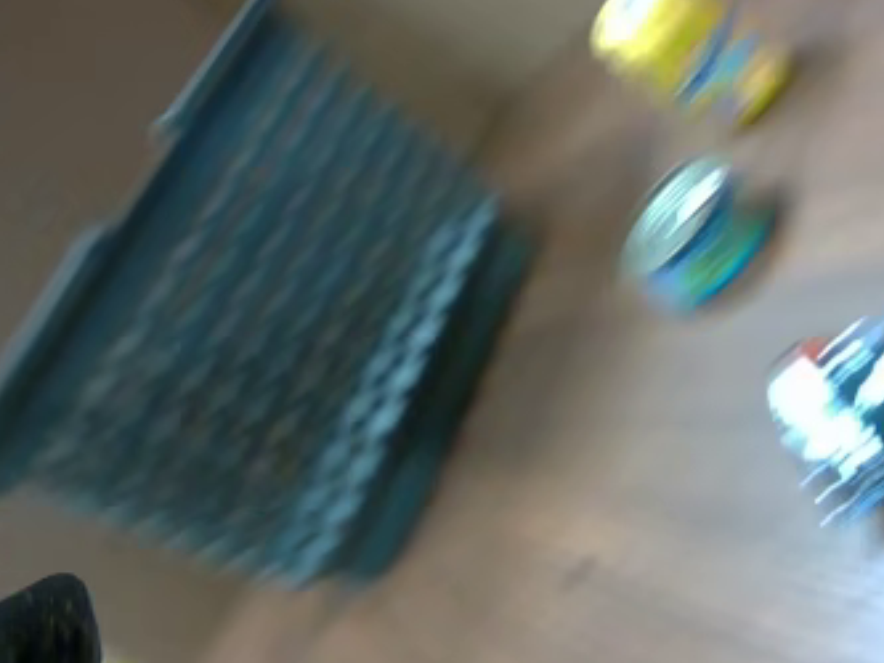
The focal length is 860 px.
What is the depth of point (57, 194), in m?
0.92
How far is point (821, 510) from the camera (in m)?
0.31
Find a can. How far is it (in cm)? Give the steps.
Position in the image: (675, 41)
Opposite edges: (650, 89), (732, 5)
Apparent span = sqrt((732 - 650)**2 + (89 - 5)**2) = 117 px
Physical span ~ 6.3 cm
Distance from the camera = focal length * physical span / apparent span = 860 * 6.3 / 117 = 46.3 cm
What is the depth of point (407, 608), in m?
0.55
